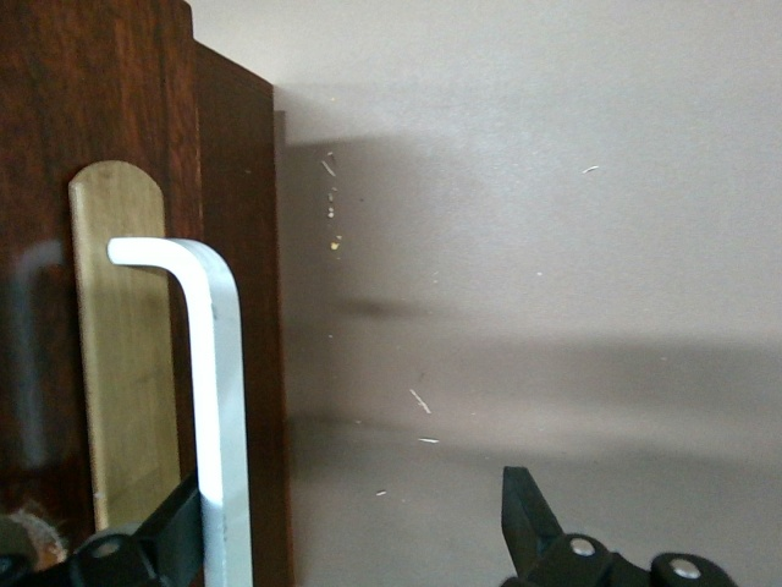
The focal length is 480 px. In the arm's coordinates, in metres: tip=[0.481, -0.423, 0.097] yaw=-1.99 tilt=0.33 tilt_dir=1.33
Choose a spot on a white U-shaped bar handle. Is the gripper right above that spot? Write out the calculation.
White U-shaped bar handle: at (202, 272)
Going straight down, the gripper lands at: (437, 384)
Error right in the picture ≈ -0.028 m
Error up in the picture ≈ 0.075 m
Picture right, in the arm's axes = (cos(yaw), sin(yaw)) = (cos(-1.99), sin(-1.99)) = (-0.407, -0.913)
Picture up, in the arm's axes = (-sin(yaw), cos(yaw)) = (0.913, -0.407)
Move = error right × picture right + error up × picture up = -0.028 × (-0.407, -0.913) + 0.075 × (0.913, -0.407) = (0.080, -0.005) m
New position = tip + move = (0.481, -0.423) + (0.080, -0.005) = (0.561, -0.428) m
Distance to move = √(0.080² + (-0.005)²) = 0.080 m
Lined up (within 0.02 m)? 0.080 ≥ 0.02, so no
